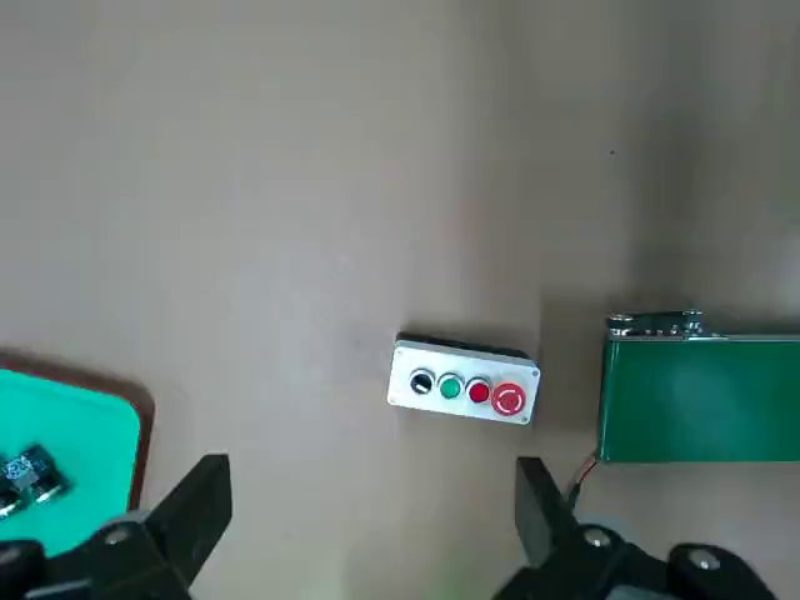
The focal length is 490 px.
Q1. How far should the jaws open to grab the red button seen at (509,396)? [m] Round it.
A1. Around 0.04 m, I'd say.

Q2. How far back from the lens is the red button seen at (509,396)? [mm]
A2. I'd estimate 542 mm.

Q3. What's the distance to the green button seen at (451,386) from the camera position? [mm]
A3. I'd estimate 552 mm.

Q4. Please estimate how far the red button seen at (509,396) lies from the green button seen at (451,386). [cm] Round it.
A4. Close to 6 cm.

